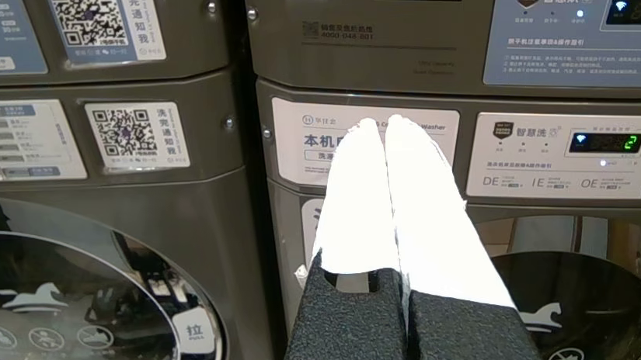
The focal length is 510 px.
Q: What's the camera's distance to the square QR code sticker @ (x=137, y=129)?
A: 0.557 metres
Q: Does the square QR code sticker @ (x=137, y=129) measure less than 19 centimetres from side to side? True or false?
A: true
